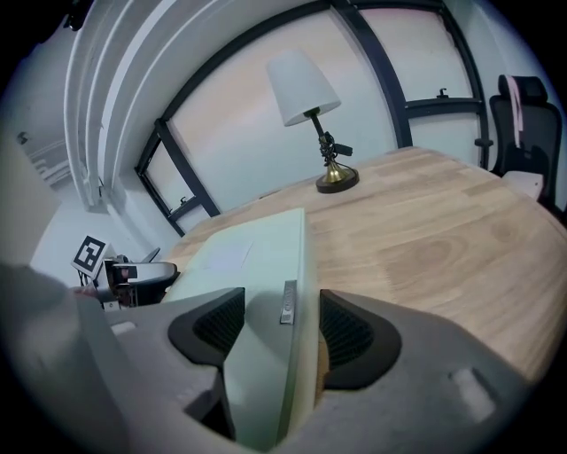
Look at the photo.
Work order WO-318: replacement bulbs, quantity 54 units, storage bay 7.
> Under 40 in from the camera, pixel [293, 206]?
Yes
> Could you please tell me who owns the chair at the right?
I'm sorry, but the photo doesn't show who owns the chair.
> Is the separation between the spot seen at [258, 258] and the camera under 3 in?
No
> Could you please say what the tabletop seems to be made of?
The tabletop seems to be made of light-coloured wood.
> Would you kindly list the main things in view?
A lamp, a table, a pale green box-like object, windows, a chair and gripper fingers.
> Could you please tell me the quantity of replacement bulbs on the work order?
54 units.
